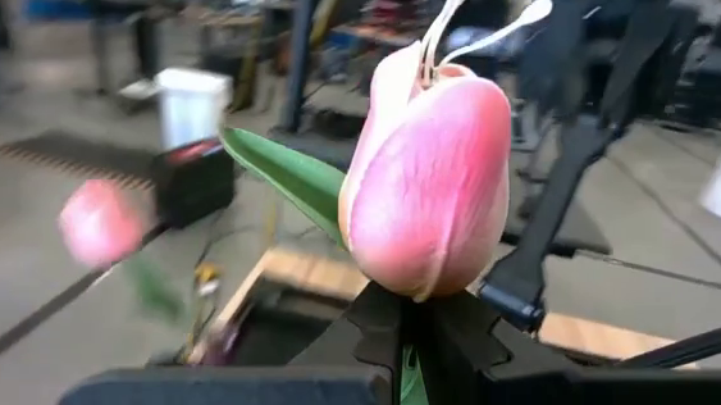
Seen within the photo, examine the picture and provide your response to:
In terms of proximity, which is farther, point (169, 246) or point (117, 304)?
point (169, 246)

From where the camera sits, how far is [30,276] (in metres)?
1.810

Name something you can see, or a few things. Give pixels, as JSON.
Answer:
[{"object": "green leaf", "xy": [284, 173]}]

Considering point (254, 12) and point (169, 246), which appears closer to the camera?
point (169, 246)

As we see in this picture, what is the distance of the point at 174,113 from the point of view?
110.62 inches

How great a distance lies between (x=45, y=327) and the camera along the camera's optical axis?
1.575 meters

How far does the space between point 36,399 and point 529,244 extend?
5.195 ft

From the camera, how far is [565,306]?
7.065 ft

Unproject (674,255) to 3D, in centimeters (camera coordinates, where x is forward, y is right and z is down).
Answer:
(284.8, 222.6, 37.8)

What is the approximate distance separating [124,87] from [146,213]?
7.615ft

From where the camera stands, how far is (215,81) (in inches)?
109.89

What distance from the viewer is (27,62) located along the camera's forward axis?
4543 millimetres

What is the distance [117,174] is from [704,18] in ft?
10.103

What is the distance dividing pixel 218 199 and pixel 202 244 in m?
0.362

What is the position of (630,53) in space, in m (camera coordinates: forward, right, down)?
(0.196, 0.130, -0.072)

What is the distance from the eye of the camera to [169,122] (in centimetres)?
284.9

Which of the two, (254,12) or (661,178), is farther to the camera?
(254,12)

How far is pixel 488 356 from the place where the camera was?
0.196 feet
